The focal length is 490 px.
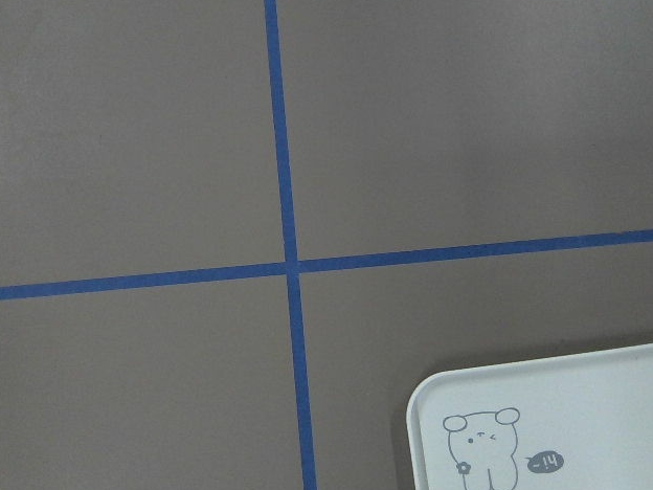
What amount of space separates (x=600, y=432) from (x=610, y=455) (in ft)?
0.062

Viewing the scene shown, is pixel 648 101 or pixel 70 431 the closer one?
pixel 70 431

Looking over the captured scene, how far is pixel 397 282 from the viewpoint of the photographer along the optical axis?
1.266ft

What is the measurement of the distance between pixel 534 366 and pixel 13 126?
17.96 inches

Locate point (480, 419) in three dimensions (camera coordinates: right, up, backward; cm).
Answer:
(11.8, -13.4, -37.3)

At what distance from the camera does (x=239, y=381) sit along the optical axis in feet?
1.223

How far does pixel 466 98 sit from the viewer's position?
406mm

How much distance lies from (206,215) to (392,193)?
0.150 metres

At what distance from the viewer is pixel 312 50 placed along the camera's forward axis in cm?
40.7

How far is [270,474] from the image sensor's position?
36.5 cm

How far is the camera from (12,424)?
0.364 metres

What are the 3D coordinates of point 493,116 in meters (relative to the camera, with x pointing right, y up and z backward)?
(0.139, 0.107, -0.405)

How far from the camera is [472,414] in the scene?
37.3 cm

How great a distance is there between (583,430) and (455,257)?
0.543ft

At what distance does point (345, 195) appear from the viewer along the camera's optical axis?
0.393 metres

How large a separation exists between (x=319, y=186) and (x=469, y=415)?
21.3 cm

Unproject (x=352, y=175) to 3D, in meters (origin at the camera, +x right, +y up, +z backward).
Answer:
(0.021, 0.057, -0.395)

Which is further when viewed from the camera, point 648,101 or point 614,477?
point 648,101

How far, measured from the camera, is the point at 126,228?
38.4 cm

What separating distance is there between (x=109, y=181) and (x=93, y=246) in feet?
0.174

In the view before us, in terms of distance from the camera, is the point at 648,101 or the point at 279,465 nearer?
the point at 279,465
